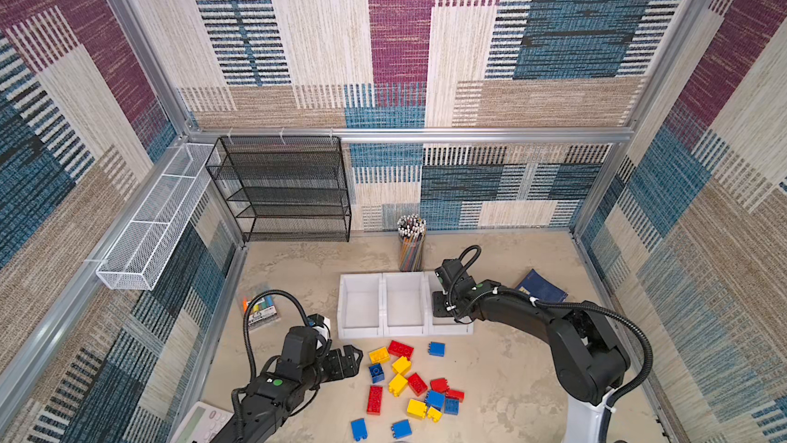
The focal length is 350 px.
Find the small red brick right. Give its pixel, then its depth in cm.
(459, 396), 85.3 cm
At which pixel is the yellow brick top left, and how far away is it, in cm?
(381, 356), 93.2 cm
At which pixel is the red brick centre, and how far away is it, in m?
(415, 382), 0.884 m
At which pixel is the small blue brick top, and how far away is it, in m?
(435, 349), 0.945 m
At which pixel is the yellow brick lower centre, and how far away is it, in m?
(399, 383), 0.871 m
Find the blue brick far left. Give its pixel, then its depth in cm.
(359, 429), 81.8 cm
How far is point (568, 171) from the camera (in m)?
1.09
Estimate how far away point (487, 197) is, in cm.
117.5
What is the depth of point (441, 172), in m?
1.09
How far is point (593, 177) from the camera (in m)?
1.11
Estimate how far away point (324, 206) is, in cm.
117.9
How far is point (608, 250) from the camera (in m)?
1.11
